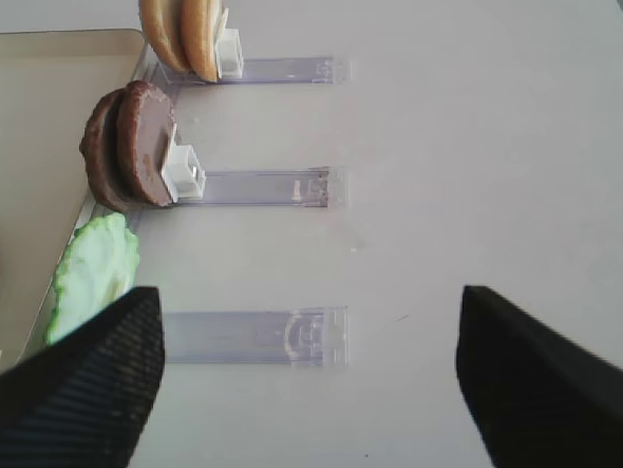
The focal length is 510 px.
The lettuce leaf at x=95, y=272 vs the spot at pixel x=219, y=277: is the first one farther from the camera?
no
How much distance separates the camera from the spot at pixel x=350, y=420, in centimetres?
30.9 cm
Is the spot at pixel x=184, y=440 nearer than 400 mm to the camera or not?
yes
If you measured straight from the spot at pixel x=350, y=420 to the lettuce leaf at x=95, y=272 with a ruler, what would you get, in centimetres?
16.8 cm
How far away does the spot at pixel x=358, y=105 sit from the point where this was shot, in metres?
0.461 m
